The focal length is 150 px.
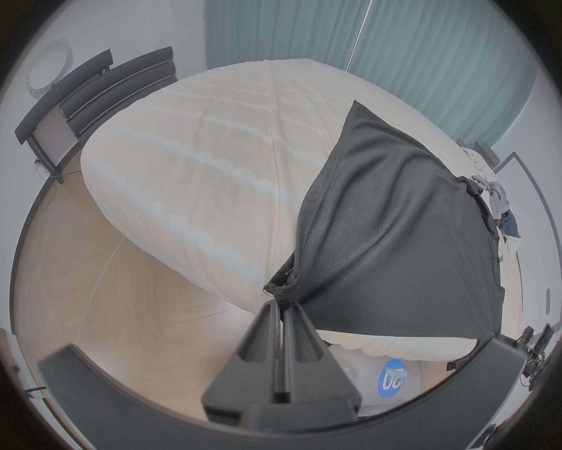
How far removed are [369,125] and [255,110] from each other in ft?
0.72

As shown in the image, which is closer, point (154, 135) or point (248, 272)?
point (248, 272)

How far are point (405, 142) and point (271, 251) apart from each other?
1.185ft

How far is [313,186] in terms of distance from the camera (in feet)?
0.50

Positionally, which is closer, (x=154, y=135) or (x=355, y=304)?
(x=355, y=304)

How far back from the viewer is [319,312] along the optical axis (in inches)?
4.20

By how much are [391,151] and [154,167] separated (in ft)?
1.11

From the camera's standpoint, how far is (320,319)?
4.17 inches

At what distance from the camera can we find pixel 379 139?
0.710ft

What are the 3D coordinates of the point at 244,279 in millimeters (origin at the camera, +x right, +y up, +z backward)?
(-28, -43, -114)

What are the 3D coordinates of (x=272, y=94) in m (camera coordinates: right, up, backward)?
(-0.015, 0.264, -0.250)

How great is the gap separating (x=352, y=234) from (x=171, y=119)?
30.3cm

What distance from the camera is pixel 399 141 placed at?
23.4 cm

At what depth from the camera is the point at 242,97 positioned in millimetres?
235

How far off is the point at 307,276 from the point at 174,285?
0.54m

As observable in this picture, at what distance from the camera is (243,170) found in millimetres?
150

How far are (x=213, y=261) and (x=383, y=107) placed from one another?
0.67 meters

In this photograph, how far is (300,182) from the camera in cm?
15.5

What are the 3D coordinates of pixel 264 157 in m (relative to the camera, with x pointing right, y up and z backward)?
(-0.017, 0.076, -0.163)

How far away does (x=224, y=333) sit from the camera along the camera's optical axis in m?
0.41

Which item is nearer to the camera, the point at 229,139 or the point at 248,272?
the point at 248,272
